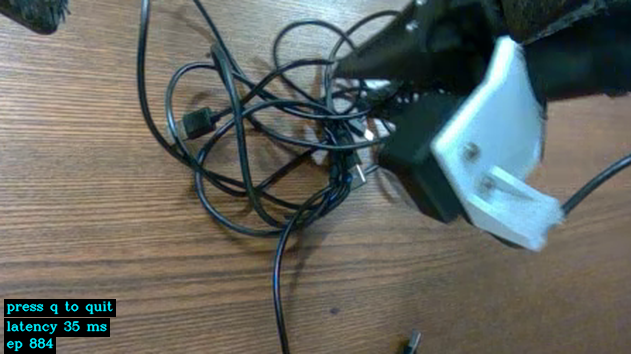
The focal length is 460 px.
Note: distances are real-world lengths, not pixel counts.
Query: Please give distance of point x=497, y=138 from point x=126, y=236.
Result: 0.185m
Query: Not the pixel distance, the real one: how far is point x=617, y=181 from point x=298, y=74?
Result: 0.385m
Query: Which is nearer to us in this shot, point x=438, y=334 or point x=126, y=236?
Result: Point x=126, y=236
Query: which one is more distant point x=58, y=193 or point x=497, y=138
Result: Point x=58, y=193
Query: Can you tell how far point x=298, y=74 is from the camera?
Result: 0.324m
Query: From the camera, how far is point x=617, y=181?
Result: 0.506m
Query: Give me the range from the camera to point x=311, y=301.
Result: 0.281m
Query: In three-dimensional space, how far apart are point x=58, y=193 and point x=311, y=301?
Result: 0.156m
